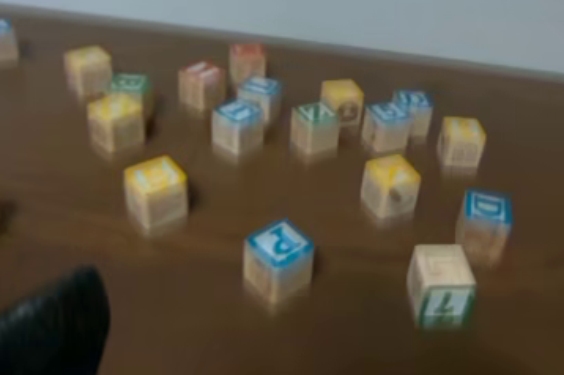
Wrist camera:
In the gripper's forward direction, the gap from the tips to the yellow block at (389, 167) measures 24.8 cm.
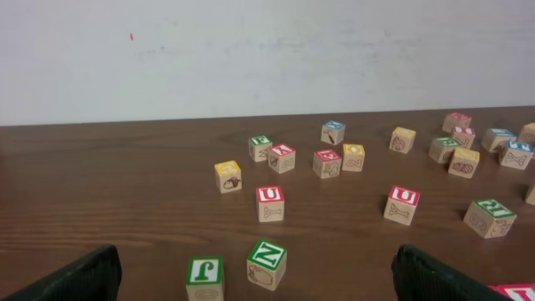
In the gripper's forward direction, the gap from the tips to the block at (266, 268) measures 11.5 cm.
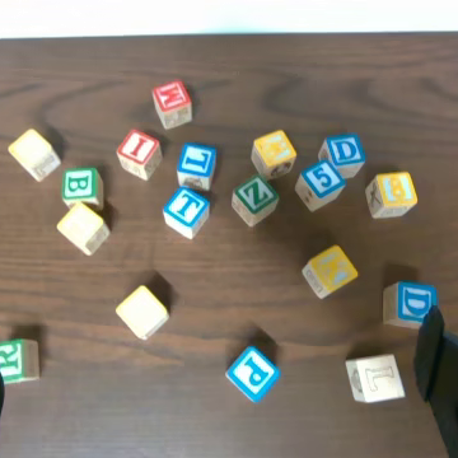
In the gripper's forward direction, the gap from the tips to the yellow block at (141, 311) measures 19.9 cm.
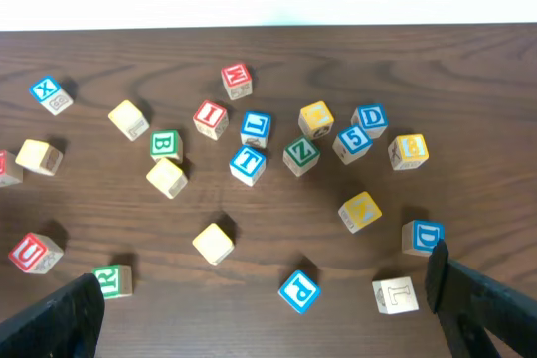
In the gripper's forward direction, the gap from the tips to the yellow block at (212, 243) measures 19.8 cm.
